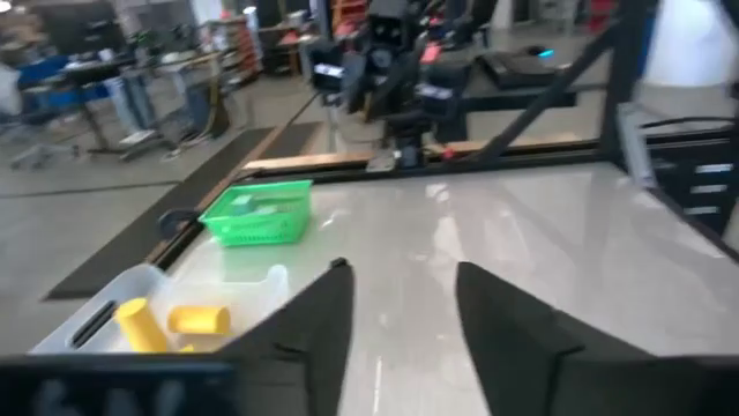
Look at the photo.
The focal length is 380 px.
the depth at point (x=538, y=138) in cm? Format: JSON
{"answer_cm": 77.5}
Which object, point (x=366, y=343) or point (x=59, y=199), has more distance to the camera? Format: JSON
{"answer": "point (x=59, y=199)"}
I need to know which of point (x=483, y=90) and point (x=382, y=58) is farther from the camera. Format: JSON
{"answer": "point (x=483, y=90)"}
How far does point (x=366, y=343) sit from point (x=303, y=132) in cm? Format: JSON
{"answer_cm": 387.7}
